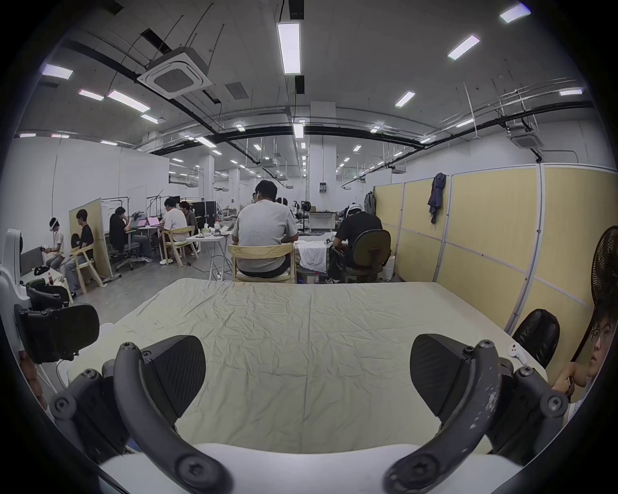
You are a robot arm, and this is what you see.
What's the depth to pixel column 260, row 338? Roughly 66.8 centimeters.
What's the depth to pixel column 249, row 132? Roughly 539.8 centimeters.
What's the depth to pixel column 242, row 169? Roughly 684.0 centimeters.
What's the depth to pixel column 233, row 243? Roughly 146.9 centimeters.
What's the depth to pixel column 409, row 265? Roughly 210.7 centimeters.
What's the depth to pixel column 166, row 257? Roughly 278.5 centimeters.
